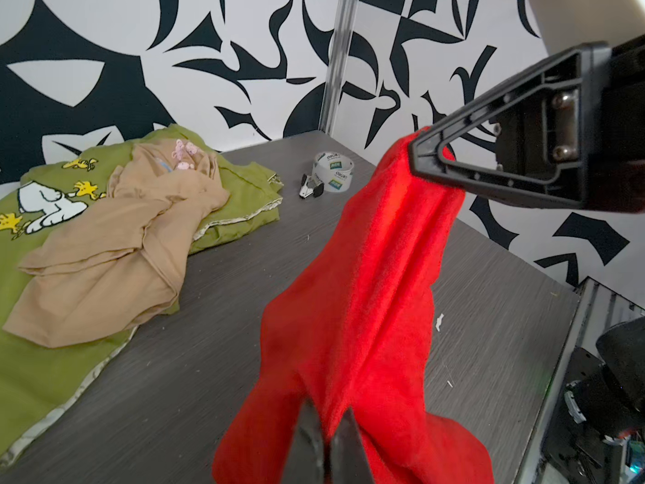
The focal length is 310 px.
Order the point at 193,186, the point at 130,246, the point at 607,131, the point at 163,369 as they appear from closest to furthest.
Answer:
the point at 607,131
the point at 163,369
the point at 130,246
the point at 193,186

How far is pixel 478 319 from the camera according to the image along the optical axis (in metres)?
0.48

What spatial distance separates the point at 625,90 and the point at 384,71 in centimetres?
72.6

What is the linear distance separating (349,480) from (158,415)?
0.32 m

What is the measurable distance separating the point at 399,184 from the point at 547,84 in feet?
0.24

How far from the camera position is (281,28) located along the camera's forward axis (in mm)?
686

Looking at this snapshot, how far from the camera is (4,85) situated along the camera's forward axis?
446 mm

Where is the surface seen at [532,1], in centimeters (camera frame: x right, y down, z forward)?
(9.8, -10.5, 14.3)

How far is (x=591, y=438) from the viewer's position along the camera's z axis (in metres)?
0.36

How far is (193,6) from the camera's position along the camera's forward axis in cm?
54.9

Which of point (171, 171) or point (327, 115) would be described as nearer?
point (171, 171)

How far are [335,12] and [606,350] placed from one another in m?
0.82

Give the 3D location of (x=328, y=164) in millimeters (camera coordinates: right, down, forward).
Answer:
(13, -163, 683)

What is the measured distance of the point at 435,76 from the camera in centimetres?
68.1

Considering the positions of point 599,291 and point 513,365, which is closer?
point 513,365

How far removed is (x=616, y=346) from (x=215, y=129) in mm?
755

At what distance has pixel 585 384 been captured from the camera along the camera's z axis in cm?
37.1

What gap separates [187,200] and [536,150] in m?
0.44

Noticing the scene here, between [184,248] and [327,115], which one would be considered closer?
[184,248]

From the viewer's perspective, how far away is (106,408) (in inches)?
11.92

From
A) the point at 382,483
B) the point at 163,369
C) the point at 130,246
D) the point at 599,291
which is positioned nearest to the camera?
the point at 382,483

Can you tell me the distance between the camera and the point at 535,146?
0.14 metres

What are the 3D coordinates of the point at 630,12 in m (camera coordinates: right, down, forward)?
(0.116, -0.080, 0.114)
